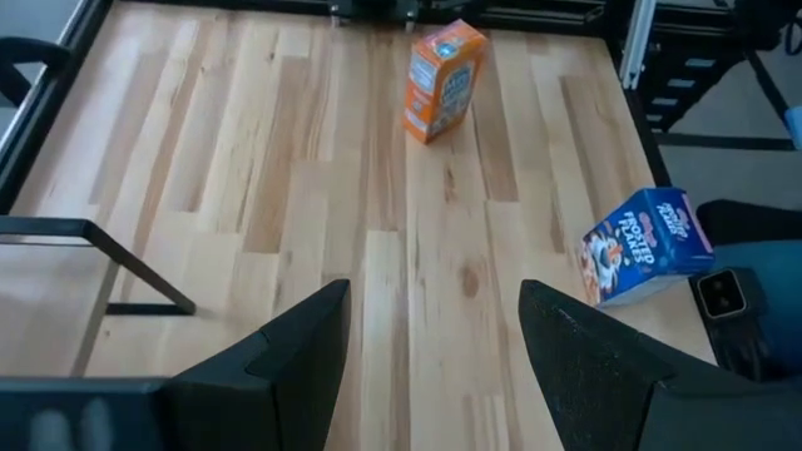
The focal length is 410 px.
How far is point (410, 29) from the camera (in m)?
0.59
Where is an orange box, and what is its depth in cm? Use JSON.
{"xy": [449, 51], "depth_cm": 40.3}
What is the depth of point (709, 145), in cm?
177.6
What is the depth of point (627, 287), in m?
0.37
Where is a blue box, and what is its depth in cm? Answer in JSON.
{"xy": [647, 248], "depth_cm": 34.5}
